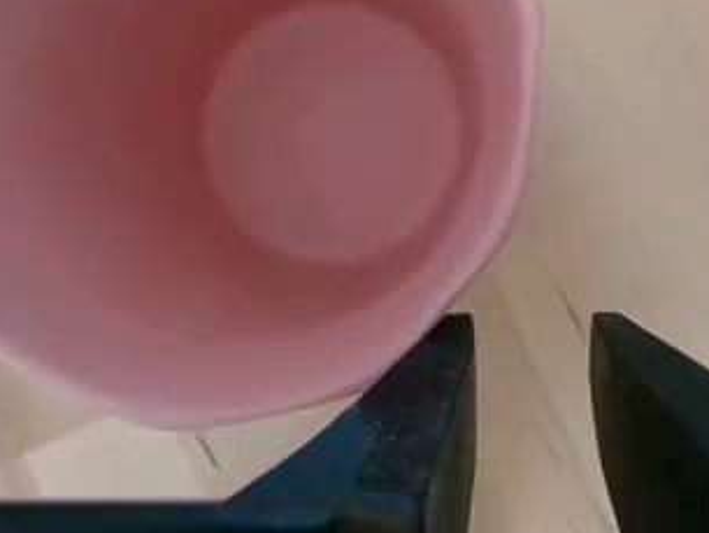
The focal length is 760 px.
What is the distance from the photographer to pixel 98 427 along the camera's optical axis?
0.210 meters

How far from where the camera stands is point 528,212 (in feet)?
0.611

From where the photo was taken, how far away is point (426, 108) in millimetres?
183

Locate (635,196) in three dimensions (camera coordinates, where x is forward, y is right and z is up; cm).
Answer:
(18.1, 7.1, 1.7)

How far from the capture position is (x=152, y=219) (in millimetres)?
154

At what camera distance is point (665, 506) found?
74mm

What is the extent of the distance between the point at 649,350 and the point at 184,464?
148 millimetres

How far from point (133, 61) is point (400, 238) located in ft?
0.235

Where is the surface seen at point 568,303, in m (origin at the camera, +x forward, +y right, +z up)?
(0.187, 0.055, -0.010)

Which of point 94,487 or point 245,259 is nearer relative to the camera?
point 245,259

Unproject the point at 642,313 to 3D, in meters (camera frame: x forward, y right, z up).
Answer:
(0.184, 0.073, -0.012)

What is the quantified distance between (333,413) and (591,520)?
0.072 m

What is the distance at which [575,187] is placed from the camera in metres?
0.184

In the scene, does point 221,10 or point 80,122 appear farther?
point 221,10

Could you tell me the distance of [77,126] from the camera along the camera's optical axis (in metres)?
0.140

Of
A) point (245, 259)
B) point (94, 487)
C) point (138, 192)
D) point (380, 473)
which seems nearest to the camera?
point (380, 473)

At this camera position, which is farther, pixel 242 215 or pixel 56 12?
pixel 242 215

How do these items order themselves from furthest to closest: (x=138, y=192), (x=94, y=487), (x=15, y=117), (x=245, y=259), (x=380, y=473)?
(x=94, y=487) → (x=245, y=259) → (x=138, y=192) → (x=15, y=117) → (x=380, y=473)

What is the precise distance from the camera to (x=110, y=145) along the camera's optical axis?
0.149 metres

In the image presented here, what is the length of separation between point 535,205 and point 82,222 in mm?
105

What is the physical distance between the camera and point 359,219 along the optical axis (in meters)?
0.188

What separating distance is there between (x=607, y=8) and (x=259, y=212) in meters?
0.101
